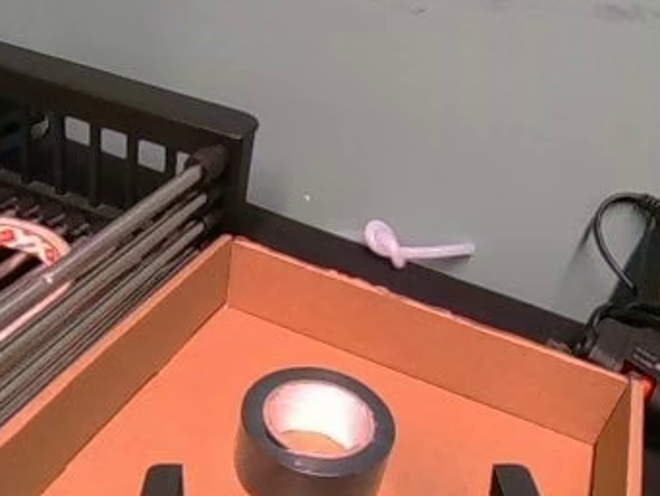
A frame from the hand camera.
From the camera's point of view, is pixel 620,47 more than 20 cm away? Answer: yep
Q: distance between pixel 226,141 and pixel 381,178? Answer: ~12.5 cm
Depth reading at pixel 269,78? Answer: ~46.0 cm
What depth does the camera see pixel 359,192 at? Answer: ~46.7 cm
